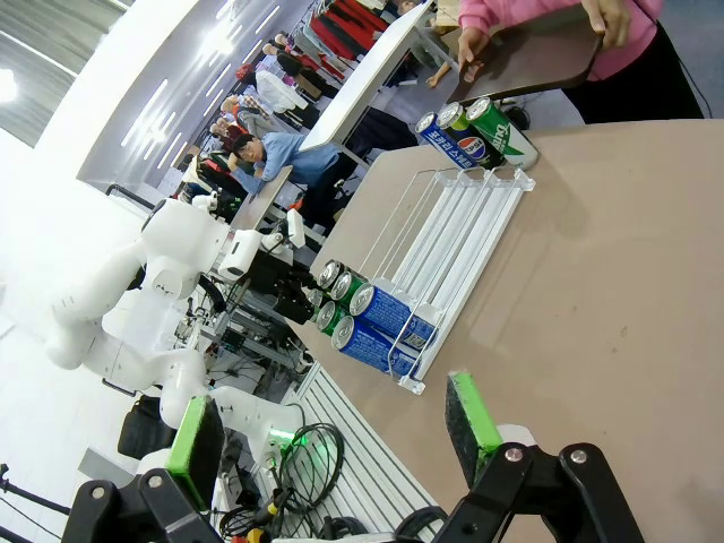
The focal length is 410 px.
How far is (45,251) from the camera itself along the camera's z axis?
337.6cm

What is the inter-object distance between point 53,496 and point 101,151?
3.613 meters

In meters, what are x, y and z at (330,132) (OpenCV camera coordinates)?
(-0.173, -0.812, 2.154)

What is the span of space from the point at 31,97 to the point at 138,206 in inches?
74.35

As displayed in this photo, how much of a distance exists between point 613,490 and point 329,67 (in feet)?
17.417

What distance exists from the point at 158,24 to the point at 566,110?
164.90 inches

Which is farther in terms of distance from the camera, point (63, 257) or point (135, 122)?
point (135, 122)

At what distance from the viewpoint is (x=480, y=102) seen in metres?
0.604

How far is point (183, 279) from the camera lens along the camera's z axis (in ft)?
2.007

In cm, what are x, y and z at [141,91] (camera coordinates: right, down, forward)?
(-254.0, -218.7, 390.2)

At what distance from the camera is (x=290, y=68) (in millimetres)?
4516

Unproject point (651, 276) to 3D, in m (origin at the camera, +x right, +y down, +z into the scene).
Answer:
(0.319, -0.005, 0.376)

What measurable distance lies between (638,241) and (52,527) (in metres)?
3.710

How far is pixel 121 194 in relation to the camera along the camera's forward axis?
4.058 metres

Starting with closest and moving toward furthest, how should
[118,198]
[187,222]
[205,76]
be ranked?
1. [187,222]
2. [118,198]
3. [205,76]

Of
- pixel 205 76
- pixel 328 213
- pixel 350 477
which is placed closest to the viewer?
pixel 350 477

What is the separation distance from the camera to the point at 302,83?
461.9 centimetres

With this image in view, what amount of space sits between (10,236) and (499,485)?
191.41 inches

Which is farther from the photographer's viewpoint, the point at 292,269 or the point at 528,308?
the point at 292,269

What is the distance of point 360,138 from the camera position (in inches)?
112.32

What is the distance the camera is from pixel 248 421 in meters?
1.022

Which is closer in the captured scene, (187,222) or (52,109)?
(187,222)

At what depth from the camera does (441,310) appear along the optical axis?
63.9cm
